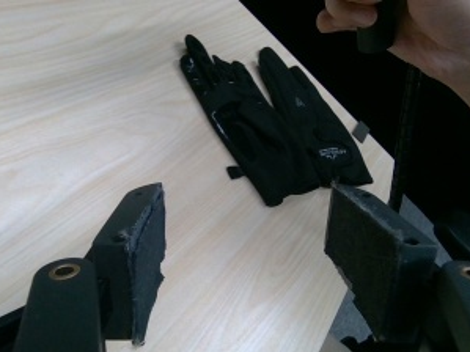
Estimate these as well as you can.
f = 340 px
the glove @ (250, 128) distance to camera - 37 cm
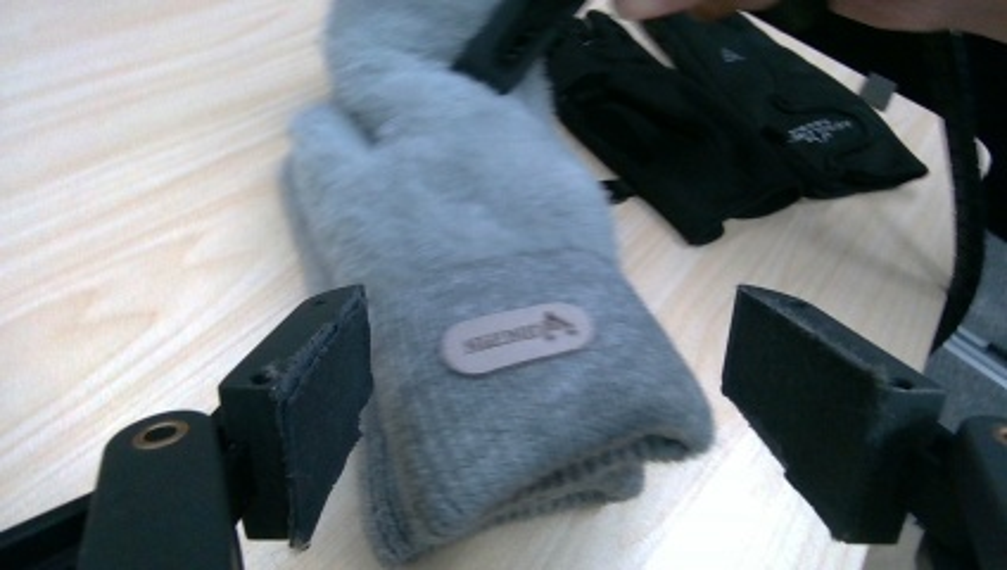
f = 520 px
the small label @ (497, 340) distance to camera - 14 cm
